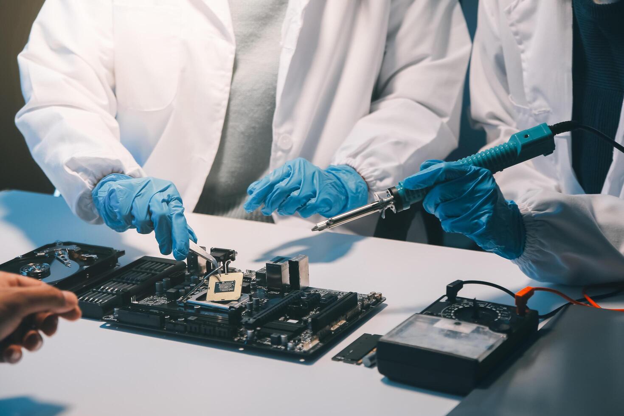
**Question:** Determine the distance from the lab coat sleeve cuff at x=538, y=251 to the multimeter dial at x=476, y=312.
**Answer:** A string stretched from the lab coat sleeve cuff at x=538, y=251 to the multimeter dial at x=476, y=312 would measure 147 millimeters.

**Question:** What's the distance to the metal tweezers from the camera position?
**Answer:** The depth at the metal tweezers is 966 millimeters.

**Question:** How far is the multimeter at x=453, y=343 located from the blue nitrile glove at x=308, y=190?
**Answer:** In the real scene, the multimeter at x=453, y=343 and the blue nitrile glove at x=308, y=190 are separated by 382 millimeters, point to point.

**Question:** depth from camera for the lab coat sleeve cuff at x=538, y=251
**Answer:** The lab coat sleeve cuff at x=538, y=251 has a depth from the camera of 930 millimeters.

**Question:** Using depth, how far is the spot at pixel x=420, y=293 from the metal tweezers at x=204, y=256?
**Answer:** The spot at pixel x=420, y=293 and the metal tweezers at x=204, y=256 are 230 millimeters apart.

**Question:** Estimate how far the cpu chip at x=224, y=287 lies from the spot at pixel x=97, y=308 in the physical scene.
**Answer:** A straight line from the spot at pixel x=97, y=308 to the cpu chip at x=224, y=287 would be 128 millimeters long.

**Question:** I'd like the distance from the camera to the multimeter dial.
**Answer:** The estimated depth of the multimeter dial from the camera is 819 millimeters.

